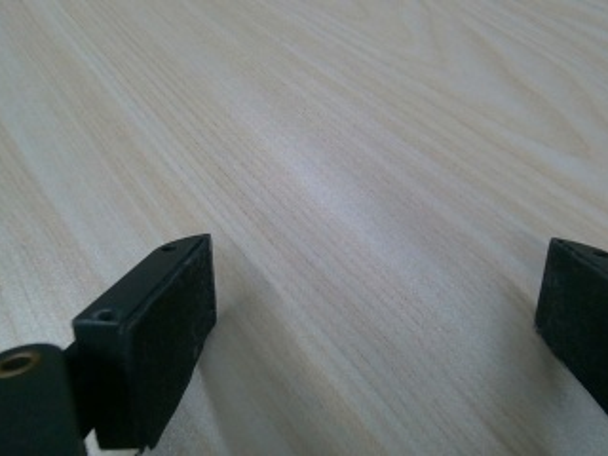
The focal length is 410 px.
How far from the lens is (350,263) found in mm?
111

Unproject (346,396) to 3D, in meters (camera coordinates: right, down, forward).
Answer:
(0.010, 0.039, 0.095)

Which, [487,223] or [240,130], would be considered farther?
[240,130]

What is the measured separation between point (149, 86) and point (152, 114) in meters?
0.01

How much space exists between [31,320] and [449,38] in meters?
0.16

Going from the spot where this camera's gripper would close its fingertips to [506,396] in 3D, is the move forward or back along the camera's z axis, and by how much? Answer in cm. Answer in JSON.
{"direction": "back", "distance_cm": 1.9}

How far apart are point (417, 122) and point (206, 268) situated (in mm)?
85

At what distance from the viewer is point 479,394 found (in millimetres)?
93

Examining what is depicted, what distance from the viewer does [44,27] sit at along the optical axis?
6.58 inches

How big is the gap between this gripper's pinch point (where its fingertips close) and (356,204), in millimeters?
16

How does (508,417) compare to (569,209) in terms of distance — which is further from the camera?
(569,209)

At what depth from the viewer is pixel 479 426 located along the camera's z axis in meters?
0.09

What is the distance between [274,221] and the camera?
119mm

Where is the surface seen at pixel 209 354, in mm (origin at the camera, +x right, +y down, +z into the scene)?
(-23, 31, 102)

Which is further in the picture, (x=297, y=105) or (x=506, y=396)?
(x=297, y=105)

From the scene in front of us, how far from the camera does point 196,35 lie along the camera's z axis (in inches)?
6.27

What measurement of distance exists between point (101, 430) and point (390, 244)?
0.254ft

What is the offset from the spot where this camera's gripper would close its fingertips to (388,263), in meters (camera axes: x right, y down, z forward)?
(0.005, 0.003, -0.001)

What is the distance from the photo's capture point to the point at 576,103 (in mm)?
133

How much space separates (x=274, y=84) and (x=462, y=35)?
0.243ft

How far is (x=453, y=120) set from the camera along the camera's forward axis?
132 mm

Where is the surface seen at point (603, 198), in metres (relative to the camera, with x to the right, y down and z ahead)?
(0.089, -0.009, 0.115)

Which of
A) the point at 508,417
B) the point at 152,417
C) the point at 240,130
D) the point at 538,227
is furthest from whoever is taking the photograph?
the point at 240,130

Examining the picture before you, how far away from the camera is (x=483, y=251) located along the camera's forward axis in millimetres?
110

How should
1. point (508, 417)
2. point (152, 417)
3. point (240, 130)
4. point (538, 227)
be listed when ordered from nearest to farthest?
1. point (152, 417)
2. point (508, 417)
3. point (538, 227)
4. point (240, 130)

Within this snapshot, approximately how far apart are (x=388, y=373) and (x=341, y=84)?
9.6cm

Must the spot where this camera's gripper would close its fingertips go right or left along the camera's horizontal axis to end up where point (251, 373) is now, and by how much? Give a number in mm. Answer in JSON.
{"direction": "left", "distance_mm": 30}
